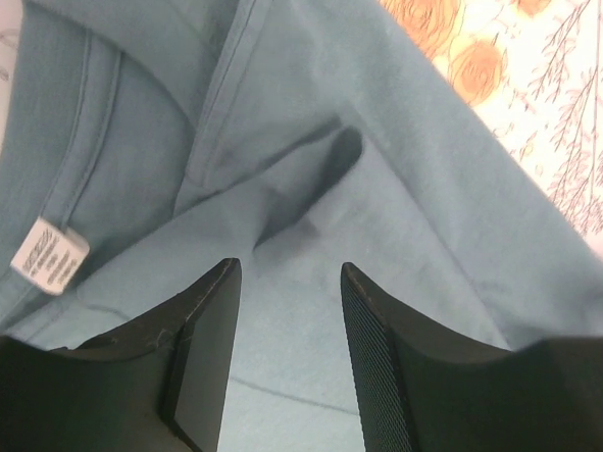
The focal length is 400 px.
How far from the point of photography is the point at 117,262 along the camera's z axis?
0.511 ft

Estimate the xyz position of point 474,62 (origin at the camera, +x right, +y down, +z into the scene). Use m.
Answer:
(0.076, -0.072, 0.176)

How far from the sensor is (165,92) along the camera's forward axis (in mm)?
141

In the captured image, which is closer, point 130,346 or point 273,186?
point 130,346

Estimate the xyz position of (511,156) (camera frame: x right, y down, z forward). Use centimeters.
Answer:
(10.5, -3.5, 20.0)

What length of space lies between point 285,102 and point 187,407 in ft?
0.383

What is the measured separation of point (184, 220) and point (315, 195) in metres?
0.055

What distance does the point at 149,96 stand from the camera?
5.51 inches

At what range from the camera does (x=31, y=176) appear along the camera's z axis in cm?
14.0

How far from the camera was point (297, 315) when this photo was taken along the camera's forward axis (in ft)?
0.664

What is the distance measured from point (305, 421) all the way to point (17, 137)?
0.216m

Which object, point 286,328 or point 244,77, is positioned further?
point 286,328

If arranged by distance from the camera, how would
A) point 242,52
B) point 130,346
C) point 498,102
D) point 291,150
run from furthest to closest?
point 498,102
point 291,150
point 242,52
point 130,346

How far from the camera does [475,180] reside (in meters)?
0.200

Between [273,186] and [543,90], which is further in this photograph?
[543,90]

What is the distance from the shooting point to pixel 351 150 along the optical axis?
168mm

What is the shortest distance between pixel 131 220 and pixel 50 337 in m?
0.062

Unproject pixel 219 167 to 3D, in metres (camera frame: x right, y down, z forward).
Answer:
(-0.033, -0.023, 0.160)

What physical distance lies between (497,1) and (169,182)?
15.5cm

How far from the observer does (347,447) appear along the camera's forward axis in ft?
0.893

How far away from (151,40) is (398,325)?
0.394 feet

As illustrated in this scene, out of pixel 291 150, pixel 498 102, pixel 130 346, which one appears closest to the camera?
pixel 130 346

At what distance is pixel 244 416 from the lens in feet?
0.755
